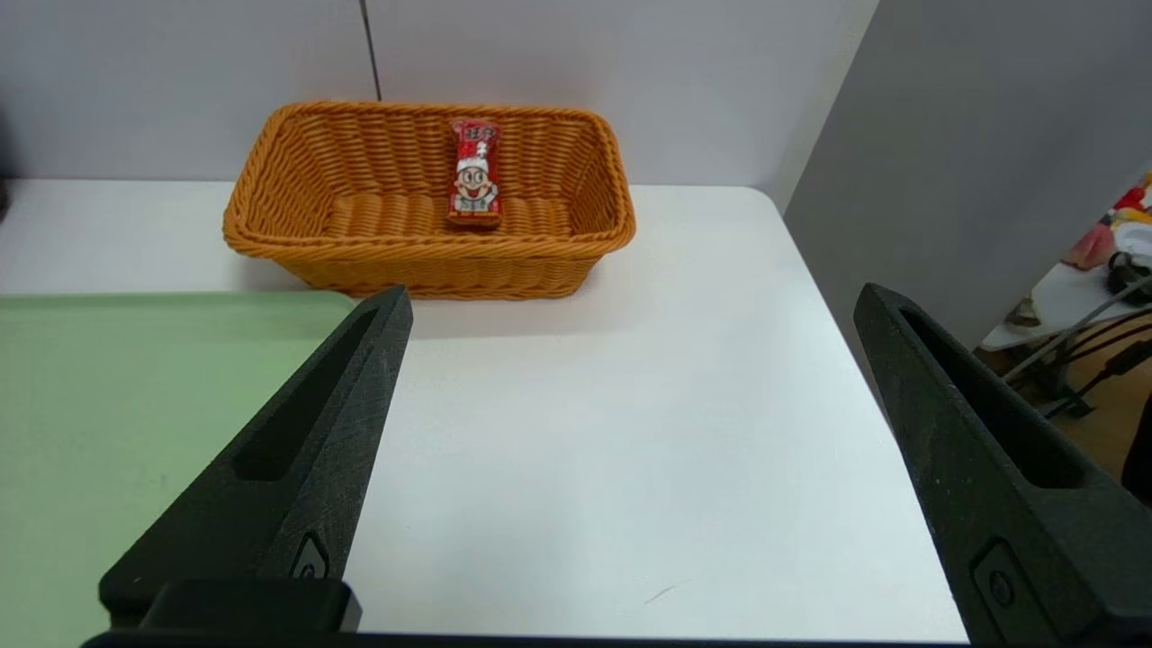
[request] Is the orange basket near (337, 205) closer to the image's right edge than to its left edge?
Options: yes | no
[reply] no
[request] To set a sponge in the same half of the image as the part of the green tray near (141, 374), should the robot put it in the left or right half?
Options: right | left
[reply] left
